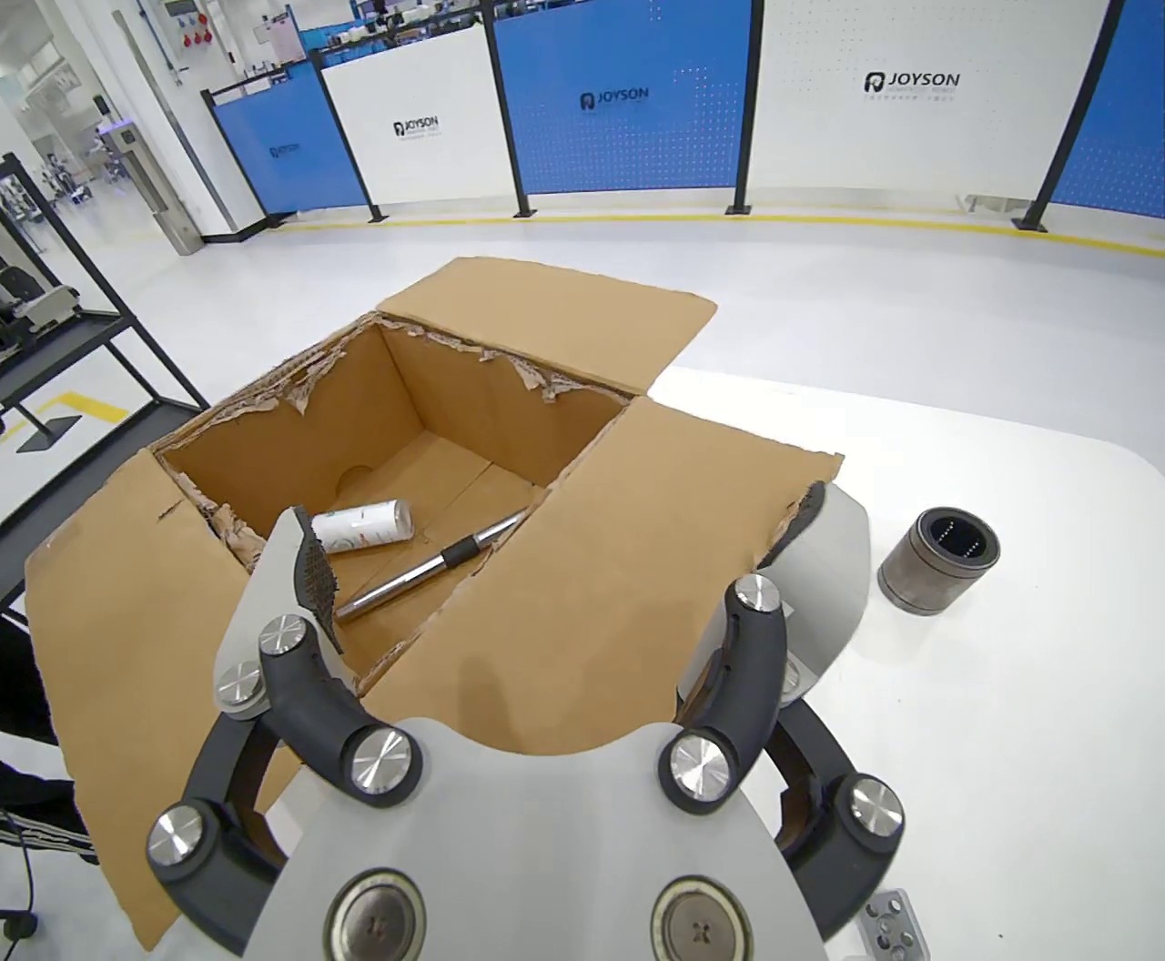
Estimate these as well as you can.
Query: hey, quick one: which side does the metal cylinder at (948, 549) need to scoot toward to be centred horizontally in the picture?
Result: left
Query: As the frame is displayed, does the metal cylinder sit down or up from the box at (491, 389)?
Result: down
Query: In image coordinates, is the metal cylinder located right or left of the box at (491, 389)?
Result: right
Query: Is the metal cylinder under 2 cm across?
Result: no
